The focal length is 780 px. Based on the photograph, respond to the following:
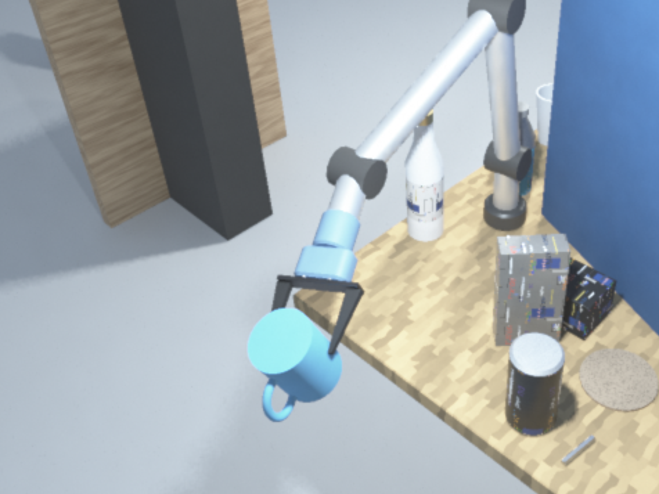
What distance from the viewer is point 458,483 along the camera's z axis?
191.8 centimetres

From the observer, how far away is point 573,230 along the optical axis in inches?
47.60

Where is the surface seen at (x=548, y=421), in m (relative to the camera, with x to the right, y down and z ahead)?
(0.271, 0.215, 0.964)

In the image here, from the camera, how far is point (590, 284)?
1.07 metres

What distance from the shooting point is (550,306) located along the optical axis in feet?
3.40

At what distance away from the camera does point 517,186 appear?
48.50 inches

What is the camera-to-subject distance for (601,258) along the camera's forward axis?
1156 millimetres

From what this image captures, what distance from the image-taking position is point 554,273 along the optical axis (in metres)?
1.00

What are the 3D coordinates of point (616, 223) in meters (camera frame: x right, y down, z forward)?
(0.411, -0.033, 1.087)

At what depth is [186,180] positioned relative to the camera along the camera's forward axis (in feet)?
8.83

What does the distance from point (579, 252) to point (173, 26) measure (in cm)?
142.8

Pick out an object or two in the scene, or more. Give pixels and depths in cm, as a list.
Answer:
- can (533, 383): 91.3 cm
- box (529, 285): 101.4 cm
- bottle (424, 184): 119.7 cm
- mug (292, 360): 86.0 cm
